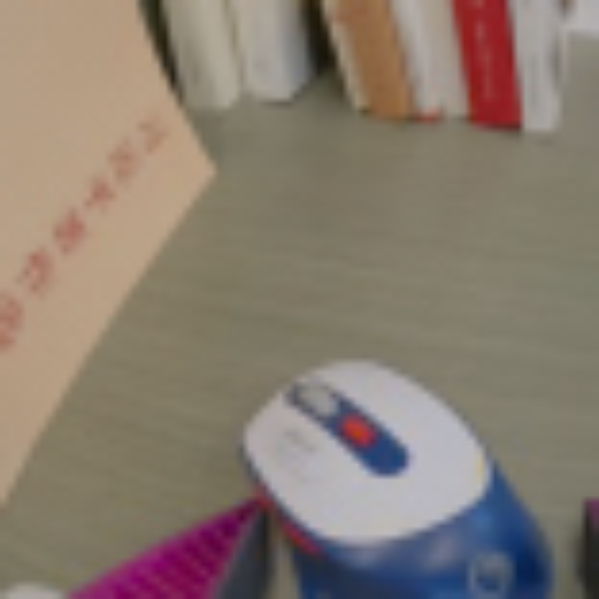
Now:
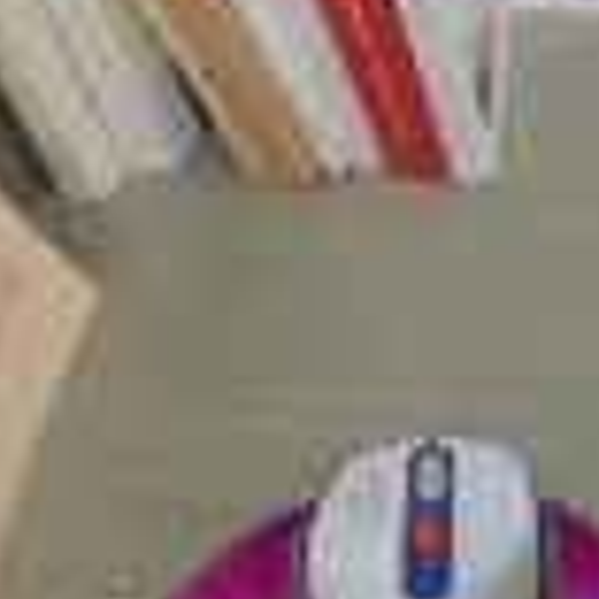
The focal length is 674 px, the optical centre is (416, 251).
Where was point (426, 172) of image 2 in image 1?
[501, 123]
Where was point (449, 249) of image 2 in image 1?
[517, 177]
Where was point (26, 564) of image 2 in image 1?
[117, 367]
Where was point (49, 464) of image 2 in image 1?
[155, 291]
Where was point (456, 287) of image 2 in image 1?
[523, 201]
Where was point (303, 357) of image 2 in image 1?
[397, 232]
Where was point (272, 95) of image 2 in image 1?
[392, 38]
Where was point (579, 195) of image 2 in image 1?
out of view
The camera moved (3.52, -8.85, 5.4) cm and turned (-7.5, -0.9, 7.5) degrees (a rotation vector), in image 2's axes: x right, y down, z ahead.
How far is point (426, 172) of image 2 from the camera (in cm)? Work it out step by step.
Match in image 1: (501, 123)
Lens distortion: small
Without the rotation = (501, 123) rotated by (7.5, 0.9, -7.5) degrees = (491, 17)
Disparity in y = 17 - 172 = -155 px
Pixels from centre = 17 - 251 = -234 px
Depth = (focal length × move down - pixels from centre × move ahead) / disparity = (674 × (-8.85) - (-234) × 5.4) / (-155) = (-5964.9 - (-1263.6)) / (-155) = -4701.3 / (-155) = 30.3 cm
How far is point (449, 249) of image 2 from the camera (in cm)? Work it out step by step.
Match in image 1: (517, 177)
Lens distortion: small
Without the rotation = (517, 177) rotated by (7.5, 0.9, -7.5) degrees = (514, 72)
Disparity in y = 72 - 249 = -177 px
Pixels from centre = 72 - 251 = -179 px
Depth = (focal length × move down - pixels from centre × move ahead) / disparity = (674 × (-8.85) - (-179) × 5.4) / (-177) = (-5964.9 - (-966.6)) / (-177) = -4998.3 / (-177) = 28.2 cm
